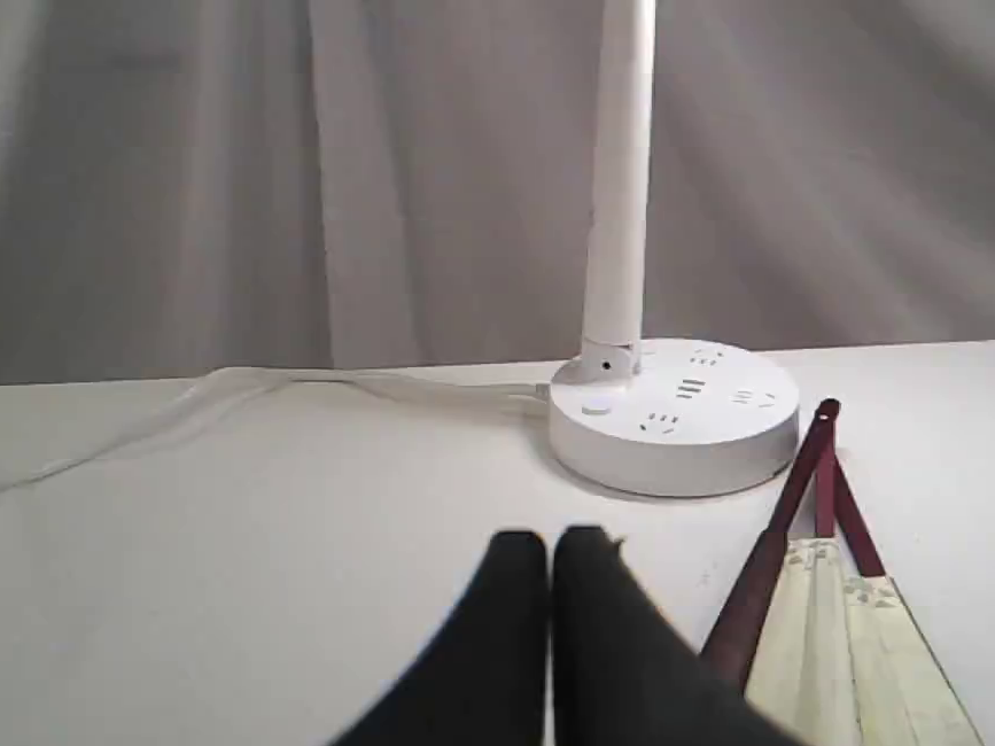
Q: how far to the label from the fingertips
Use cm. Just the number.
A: can't see any label
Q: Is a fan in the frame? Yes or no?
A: yes
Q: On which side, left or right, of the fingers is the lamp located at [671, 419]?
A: right
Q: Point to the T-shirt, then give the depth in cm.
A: can't see any T-shirt
